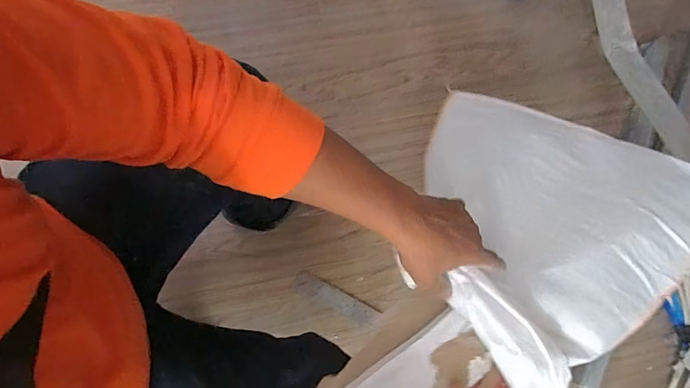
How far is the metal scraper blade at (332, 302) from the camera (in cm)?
80.9
